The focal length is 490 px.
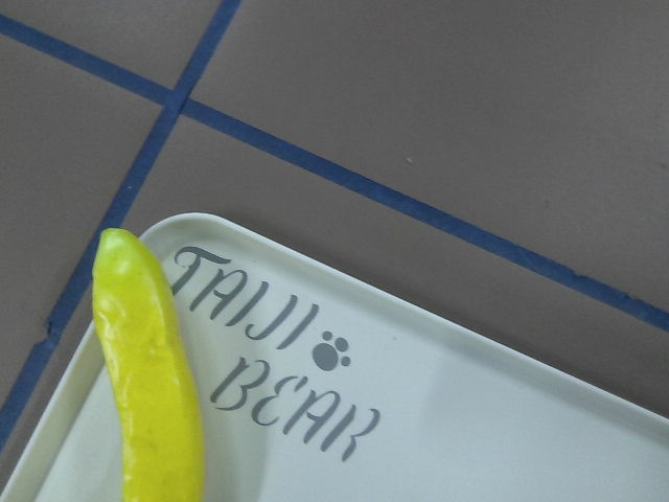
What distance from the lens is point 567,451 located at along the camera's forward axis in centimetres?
25.9

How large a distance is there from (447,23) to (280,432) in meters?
0.25

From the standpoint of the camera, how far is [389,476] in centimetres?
25.1

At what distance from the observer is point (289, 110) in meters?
0.27

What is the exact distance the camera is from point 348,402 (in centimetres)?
25.4

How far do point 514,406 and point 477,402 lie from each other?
2.1cm

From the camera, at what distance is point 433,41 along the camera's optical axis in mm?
285

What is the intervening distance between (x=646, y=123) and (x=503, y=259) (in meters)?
0.12

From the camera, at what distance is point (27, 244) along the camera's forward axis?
25.1 centimetres

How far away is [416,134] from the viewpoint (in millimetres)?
277

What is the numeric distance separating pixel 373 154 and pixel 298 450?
163 millimetres

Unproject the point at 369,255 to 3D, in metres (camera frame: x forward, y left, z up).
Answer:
(0.266, -0.019, -0.001)

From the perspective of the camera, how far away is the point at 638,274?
0.28m

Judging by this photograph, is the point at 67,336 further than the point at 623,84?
No

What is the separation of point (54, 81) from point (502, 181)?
9.99 inches

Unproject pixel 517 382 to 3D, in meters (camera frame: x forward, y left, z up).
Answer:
(0.262, -0.098, -0.069)

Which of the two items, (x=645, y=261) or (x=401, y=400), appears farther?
(x=645, y=261)

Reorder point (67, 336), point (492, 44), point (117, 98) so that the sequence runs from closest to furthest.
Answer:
point (67, 336)
point (117, 98)
point (492, 44)

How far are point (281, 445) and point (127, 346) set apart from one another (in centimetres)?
9.2

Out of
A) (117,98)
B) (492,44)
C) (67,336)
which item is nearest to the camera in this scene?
(67,336)

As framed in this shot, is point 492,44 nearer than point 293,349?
No

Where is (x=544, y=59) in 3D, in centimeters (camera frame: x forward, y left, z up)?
(28.9, -12.4, 11.6)

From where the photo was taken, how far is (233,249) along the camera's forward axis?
257mm
